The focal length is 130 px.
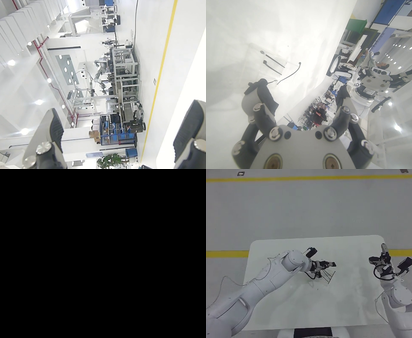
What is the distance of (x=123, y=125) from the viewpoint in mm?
4792

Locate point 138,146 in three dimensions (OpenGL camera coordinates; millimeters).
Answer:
(1545, -2665, -5181)

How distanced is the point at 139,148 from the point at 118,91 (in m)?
2.721

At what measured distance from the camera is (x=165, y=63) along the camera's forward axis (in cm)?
220.1

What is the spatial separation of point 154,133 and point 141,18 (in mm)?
2987

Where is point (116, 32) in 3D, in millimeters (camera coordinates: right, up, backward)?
(775, 2838, -7534)

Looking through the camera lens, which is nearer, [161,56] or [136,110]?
[161,56]

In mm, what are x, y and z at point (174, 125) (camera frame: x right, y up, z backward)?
(294, -170, -482)

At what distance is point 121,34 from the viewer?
7.111m

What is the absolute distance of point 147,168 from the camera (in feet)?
1.153

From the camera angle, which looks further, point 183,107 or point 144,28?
point 144,28

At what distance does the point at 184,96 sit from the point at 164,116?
7.182ft

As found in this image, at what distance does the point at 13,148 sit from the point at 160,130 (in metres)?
3.855

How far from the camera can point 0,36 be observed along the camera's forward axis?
3547mm

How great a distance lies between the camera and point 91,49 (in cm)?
716.5

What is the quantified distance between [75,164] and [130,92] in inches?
210.76

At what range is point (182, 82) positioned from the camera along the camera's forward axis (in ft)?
5.422

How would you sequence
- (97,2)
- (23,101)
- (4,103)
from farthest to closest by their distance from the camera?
(97,2)
(23,101)
(4,103)

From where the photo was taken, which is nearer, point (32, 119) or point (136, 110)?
point (136, 110)

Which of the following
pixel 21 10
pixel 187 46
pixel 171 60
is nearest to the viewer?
pixel 187 46

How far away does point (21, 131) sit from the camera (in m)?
4.740

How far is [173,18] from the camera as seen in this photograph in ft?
6.249

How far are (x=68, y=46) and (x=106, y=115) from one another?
400.3cm
